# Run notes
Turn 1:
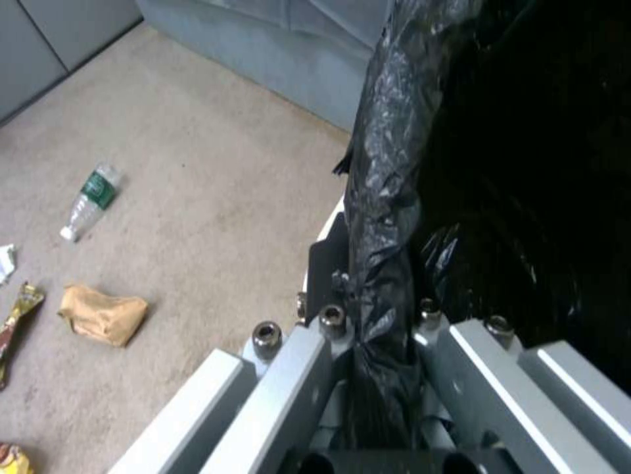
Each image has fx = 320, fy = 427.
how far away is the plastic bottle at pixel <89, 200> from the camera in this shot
79.5 cm.
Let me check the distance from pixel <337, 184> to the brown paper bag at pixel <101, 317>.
47.7 cm.
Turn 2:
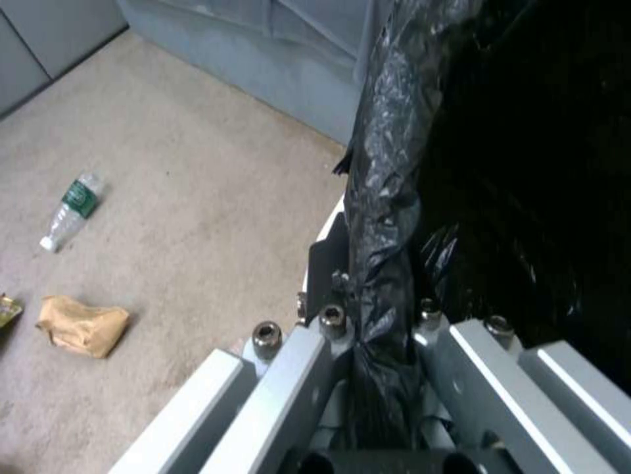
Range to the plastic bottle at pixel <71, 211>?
78.3 cm.
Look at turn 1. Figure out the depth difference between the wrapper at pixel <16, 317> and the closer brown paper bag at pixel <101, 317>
8.8 cm.
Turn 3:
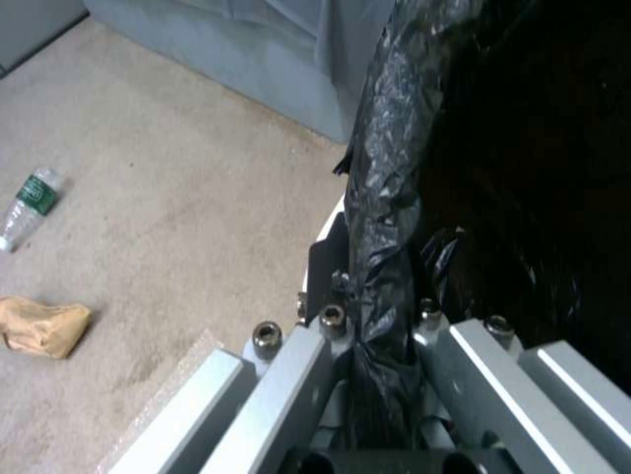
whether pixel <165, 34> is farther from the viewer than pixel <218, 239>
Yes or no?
Yes.
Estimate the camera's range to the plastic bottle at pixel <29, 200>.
73.6 cm.
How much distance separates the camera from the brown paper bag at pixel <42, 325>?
54.5 cm.
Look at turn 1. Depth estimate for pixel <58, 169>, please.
100.8 cm.
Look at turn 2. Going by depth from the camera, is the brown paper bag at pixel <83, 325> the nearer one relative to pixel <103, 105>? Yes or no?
Yes.
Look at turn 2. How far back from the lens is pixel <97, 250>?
74.8 cm.
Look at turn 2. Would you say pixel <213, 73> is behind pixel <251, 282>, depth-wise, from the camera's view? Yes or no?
Yes.
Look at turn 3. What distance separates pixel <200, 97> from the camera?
87.2 cm.
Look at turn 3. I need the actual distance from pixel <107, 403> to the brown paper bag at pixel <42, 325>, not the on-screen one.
17.3 cm.
